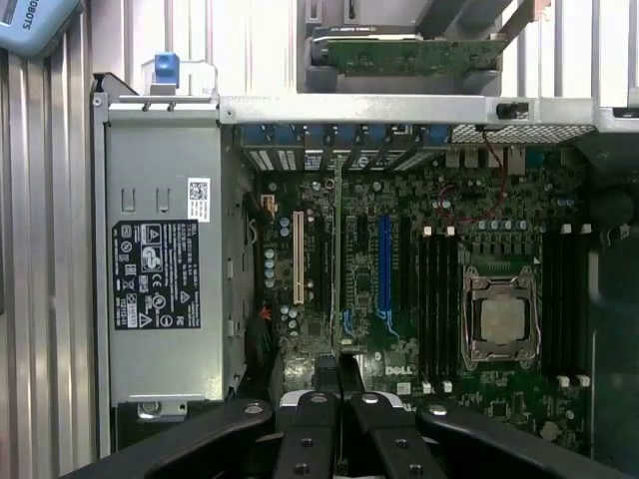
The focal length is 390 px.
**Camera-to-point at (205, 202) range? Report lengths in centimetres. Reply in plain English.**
The point at (205, 202) sits about 23.0 centimetres away.

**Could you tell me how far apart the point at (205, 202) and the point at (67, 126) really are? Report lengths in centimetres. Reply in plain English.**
The distance is about 25.8 centimetres.

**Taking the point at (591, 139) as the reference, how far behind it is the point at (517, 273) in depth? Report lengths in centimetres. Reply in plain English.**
Close to 7.2 centimetres.

